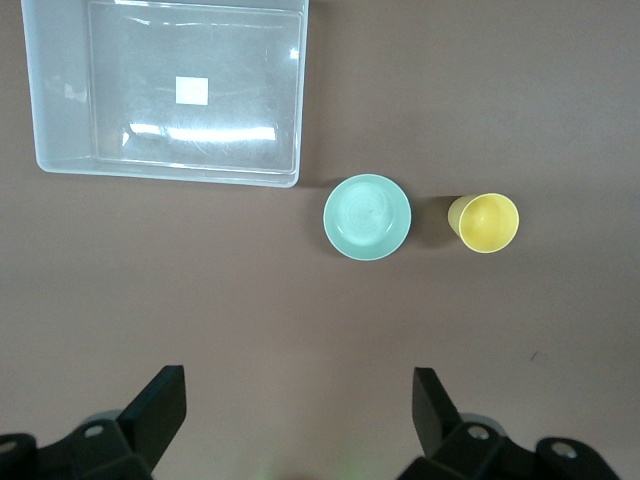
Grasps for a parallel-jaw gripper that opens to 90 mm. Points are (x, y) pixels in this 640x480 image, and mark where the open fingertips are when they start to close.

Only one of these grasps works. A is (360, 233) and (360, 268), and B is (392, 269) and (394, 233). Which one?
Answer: A

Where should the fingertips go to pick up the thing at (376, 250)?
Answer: [[386, 202], [407, 189]]

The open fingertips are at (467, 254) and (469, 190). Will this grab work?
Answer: Yes

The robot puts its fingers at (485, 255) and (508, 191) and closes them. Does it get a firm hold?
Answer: Yes

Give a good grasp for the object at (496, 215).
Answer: [[466, 250], [496, 189]]

